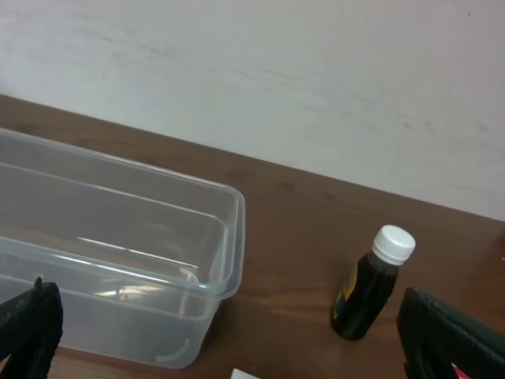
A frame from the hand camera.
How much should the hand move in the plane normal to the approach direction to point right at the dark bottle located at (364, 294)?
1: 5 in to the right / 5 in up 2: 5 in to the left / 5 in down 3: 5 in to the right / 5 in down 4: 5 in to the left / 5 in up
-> 3: 5 in to the right / 5 in down
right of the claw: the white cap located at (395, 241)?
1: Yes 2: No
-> 1: Yes
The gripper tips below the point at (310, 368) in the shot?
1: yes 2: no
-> 2: no
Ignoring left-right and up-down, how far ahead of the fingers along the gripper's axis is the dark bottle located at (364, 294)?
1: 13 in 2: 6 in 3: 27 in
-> 2: 6 in
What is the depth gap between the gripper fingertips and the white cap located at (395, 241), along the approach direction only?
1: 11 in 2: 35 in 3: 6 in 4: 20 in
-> 3: 6 in
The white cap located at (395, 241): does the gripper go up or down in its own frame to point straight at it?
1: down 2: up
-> 1: down
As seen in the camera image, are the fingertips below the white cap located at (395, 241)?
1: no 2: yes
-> 2: yes
